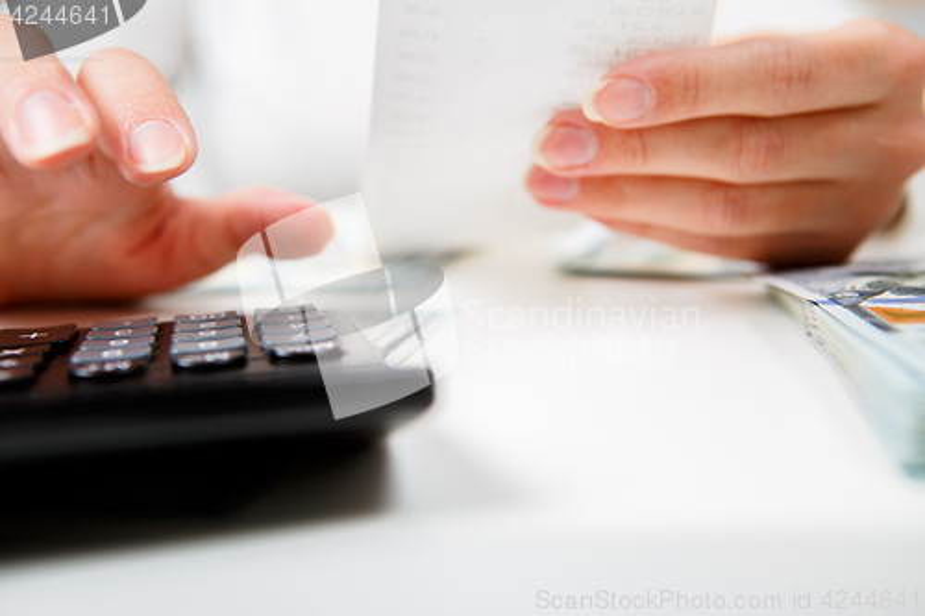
If you measured straight from the point at (x=785, y=452) to the calculator key at (x=111, y=356) with a ruler, what would you get, in inches?
=> 4.6 inches.
In this picture, how far from the camera is the point at (x=74, y=452), in inches?
=> 4.5 inches.
Estimate the true distance between the point at (x=74, y=452) and the point at (x=430, y=522). I need it in inches.
=> 2.2 inches.
